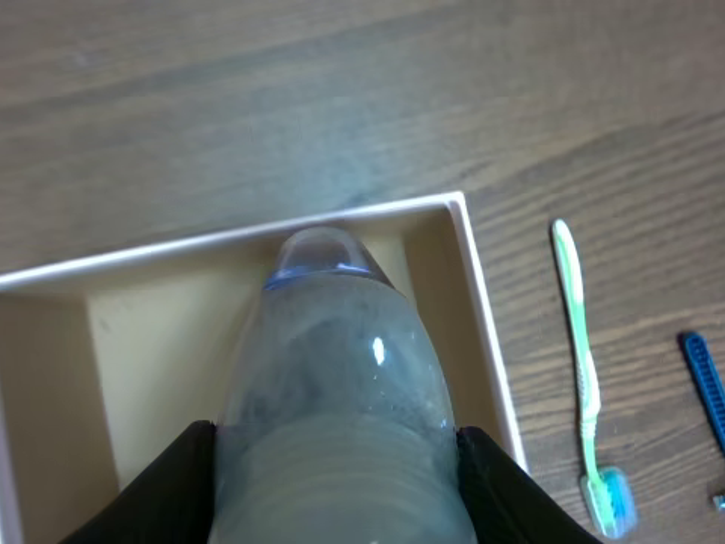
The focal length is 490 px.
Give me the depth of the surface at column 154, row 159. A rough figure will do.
27 centimetres
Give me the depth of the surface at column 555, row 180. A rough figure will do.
30 centimetres
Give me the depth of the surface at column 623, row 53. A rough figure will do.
31 centimetres
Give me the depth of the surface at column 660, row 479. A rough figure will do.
31 centimetres
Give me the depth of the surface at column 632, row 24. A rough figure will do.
31 centimetres
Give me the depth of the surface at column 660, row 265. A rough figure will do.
31 centimetres
